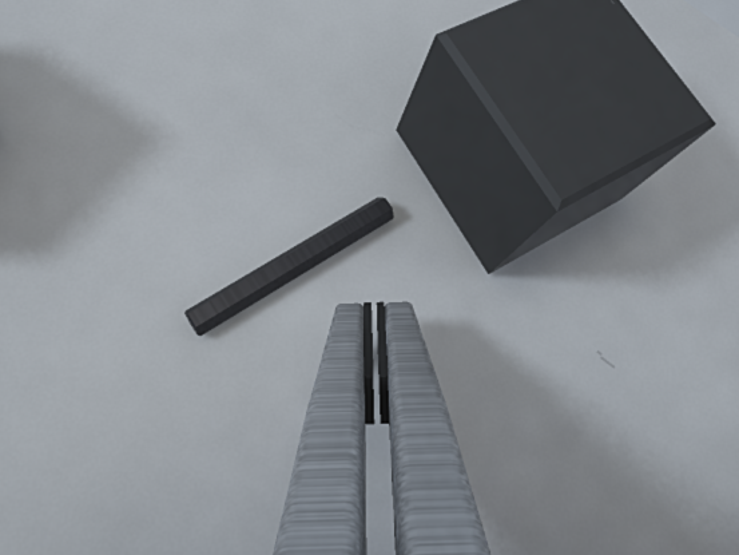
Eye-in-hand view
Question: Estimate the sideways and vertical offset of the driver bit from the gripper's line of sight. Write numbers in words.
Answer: Two centimetres left and one centimetre up.

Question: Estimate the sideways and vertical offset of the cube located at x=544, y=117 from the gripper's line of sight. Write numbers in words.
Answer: Three centimetres right and four centimetres up.

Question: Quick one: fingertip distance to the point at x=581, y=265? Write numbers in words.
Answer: Six centimetres.

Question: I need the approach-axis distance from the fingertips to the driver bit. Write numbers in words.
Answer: One centimetre.

